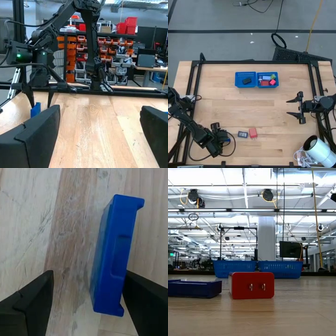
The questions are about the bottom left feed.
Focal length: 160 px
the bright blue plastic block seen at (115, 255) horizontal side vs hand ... Right.
